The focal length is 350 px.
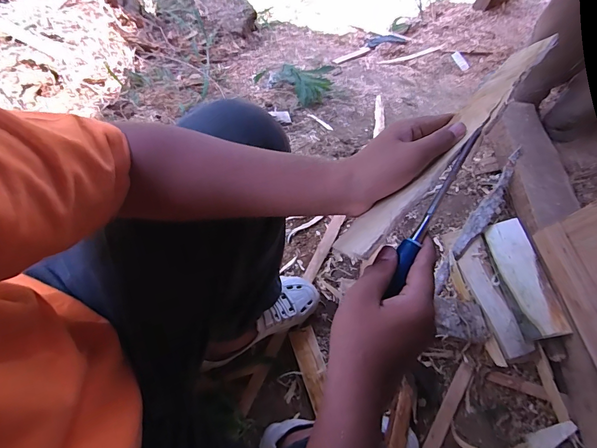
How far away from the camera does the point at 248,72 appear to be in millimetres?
1143

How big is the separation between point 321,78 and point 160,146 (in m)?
0.853

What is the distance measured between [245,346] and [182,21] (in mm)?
1066

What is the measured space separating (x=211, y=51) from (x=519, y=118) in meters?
0.921

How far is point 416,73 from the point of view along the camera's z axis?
1.327m

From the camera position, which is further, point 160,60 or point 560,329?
point 160,60

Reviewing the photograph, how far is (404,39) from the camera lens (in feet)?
4.601

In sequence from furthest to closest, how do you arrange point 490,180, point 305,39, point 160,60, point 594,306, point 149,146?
1. point 305,39
2. point 160,60
3. point 490,180
4. point 594,306
5. point 149,146

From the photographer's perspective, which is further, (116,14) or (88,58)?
(116,14)

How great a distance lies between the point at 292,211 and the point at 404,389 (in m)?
0.481

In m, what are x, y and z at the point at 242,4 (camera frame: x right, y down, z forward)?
(-0.193, -0.751, 1.206)

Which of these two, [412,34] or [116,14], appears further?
[412,34]

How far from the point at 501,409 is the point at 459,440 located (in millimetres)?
113

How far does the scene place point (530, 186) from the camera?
852 mm

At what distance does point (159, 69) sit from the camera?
102.3cm

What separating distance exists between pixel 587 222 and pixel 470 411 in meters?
0.429

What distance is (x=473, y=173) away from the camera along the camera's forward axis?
0.948m

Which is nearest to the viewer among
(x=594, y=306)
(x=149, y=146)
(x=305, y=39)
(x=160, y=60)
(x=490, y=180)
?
(x=149, y=146)

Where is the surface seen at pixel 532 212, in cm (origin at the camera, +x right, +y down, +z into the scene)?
(54.2, -2.6, 81.7)

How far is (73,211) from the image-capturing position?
0.845 feet

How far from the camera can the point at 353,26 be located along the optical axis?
1615 millimetres

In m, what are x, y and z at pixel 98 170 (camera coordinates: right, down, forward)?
(-0.156, -0.042, 0.276)

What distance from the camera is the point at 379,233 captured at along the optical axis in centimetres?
31.1
